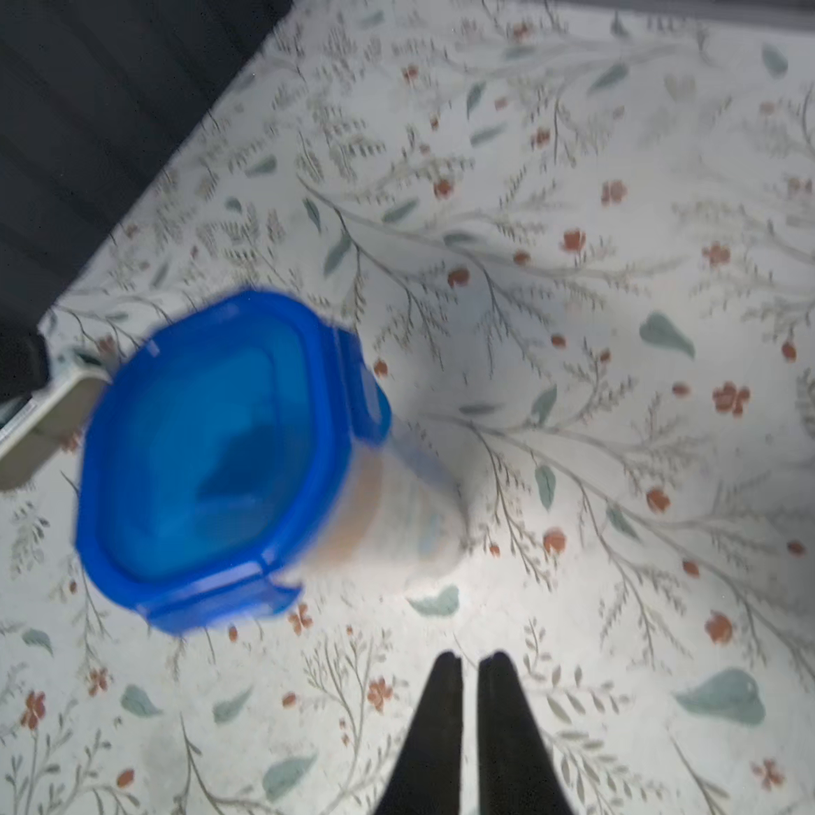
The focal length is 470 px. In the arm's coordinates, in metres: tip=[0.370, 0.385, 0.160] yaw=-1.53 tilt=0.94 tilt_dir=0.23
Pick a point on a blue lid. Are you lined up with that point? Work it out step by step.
Blue lid: pixel (233, 412)
Going straight down, the gripper lands at: (552, 668)
Error right in the picture ~ -0.070 m
Error up in the picture ~ 0.061 m
Picture right, in the arm's axes = (cos(yaw), sin(yaw)) = (cos(-1.53), sin(-1.53)) = (0.041, -0.999)
Picture up, in the arm's axes = (-sin(yaw), cos(yaw)) = (0.999, 0.041)
Move = error right * picture right + error up * picture up = -0.070 * (0.041, -0.999) + 0.061 * (0.999, 0.041) = (0.058, 0.072) m
New position = tip + move = (0.370, 0.385) + (0.058, 0.072) = (0.428, 0.457) m
Length of the move = sqrt(0.058**2 + 0.072**2) = 0.092 m
Lined up (within 0.02 m)? 0.092 >= 0.02, so no
